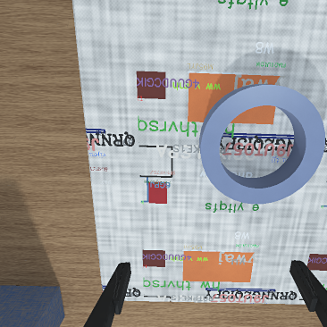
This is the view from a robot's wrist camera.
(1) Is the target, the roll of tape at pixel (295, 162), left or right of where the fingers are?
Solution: Right.
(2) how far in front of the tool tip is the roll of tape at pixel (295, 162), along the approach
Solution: Approx. 120mm.
